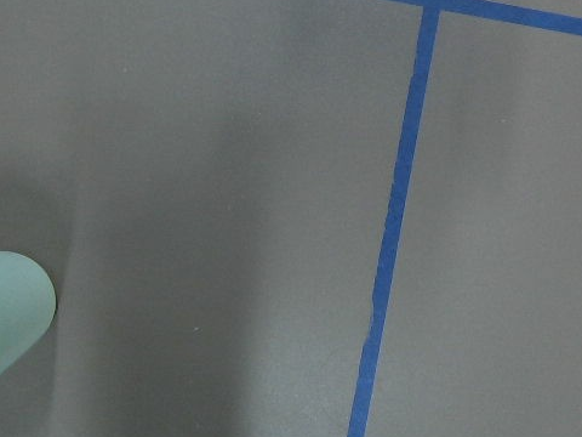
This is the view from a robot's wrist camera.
Guess how far the spot at (294, 293) is from the lens.
about 33.4 centimetres
what is distance of the spot at (559, 431) to the camera
about 33.4 centimetres
Where along the depth axis is the spot at (394, 431), counting from the camera?
about 33.7 centimetres
